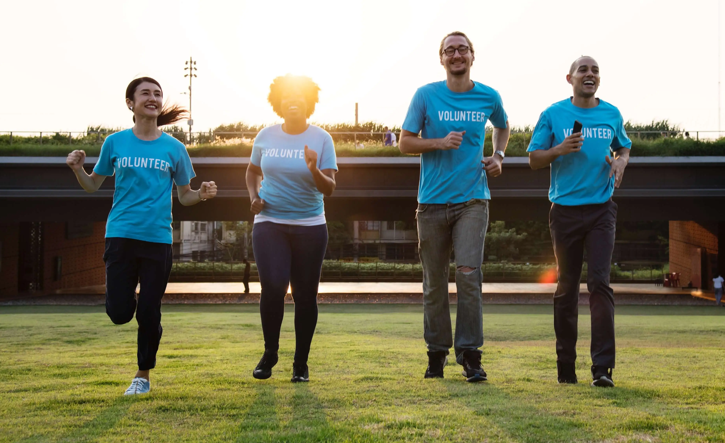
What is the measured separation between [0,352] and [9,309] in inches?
569

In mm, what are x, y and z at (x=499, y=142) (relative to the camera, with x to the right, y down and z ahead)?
(1027, -591, 4895)

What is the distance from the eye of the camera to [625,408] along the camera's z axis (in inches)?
128

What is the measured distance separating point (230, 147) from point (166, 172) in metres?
22.6

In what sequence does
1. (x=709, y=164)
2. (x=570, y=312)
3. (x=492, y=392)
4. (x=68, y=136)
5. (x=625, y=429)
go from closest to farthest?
(x=625, y=429)
(x=492, y=392)
(x=570, y=312)
(x=709, y=164)
(x=68, y=136)

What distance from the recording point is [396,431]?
9.22 ft

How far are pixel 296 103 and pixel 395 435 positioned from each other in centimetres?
274

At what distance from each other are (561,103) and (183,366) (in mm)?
3642

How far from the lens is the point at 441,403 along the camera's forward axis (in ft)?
11.4

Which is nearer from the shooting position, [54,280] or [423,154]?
[423,154]

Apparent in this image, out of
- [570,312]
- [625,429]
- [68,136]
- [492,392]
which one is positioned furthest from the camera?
[68,136]

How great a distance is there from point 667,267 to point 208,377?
160ft

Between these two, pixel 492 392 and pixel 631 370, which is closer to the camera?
pixel 492 392

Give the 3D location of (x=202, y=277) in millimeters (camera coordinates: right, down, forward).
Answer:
(-9857, 3454, 40194)

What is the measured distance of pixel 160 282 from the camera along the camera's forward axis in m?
4.30

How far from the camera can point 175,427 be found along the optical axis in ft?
9.71

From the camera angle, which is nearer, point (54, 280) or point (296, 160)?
point (296, 160)

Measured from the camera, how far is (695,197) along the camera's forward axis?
948 inches

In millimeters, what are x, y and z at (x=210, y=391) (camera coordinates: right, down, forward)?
(-893, 1000, 3833)

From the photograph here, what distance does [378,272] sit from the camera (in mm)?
40684

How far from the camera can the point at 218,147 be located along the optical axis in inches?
1052

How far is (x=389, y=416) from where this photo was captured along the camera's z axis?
10.1 feet

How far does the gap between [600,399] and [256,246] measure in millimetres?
2422
